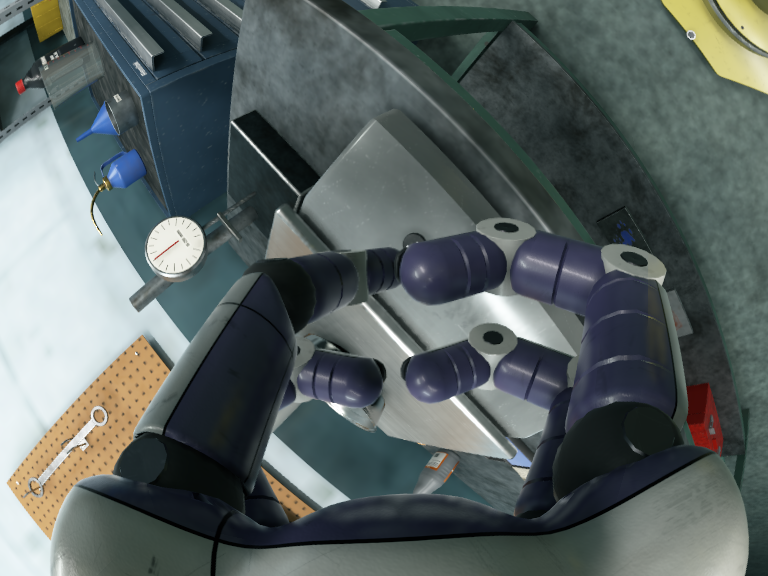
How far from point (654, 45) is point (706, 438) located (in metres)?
1.206

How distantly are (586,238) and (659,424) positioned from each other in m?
0.375

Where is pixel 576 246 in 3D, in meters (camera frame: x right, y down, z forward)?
(0.073, -0.016, 0.112)

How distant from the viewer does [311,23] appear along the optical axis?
0.229m

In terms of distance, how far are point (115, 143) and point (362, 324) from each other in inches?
40.73

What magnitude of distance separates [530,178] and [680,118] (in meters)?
0.886

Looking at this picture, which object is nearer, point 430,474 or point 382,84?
point 382,84

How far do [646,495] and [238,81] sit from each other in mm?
486

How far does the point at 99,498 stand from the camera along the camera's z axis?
0.032 metres

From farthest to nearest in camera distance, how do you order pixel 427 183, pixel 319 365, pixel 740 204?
pixel 740 204 → pixel 427 183 → pixel 319 365

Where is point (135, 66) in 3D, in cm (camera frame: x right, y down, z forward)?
(-41.6, -37.1, 36.7)

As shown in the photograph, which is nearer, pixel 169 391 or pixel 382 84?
pixel 169 391

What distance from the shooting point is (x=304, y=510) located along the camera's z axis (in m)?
0.673

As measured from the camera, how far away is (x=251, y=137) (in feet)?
1.139

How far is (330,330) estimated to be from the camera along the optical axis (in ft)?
1.179

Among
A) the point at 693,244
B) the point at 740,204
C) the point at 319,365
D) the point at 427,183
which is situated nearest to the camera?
the point at 319,365

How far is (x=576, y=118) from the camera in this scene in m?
0.645

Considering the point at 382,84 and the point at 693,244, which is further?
the point at 693,244

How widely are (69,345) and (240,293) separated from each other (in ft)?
2.894

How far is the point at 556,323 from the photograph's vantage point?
23.2 centimetres

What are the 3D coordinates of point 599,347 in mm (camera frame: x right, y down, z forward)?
(54, 15, 72)

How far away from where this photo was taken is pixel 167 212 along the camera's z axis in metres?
0.756

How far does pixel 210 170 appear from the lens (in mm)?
700
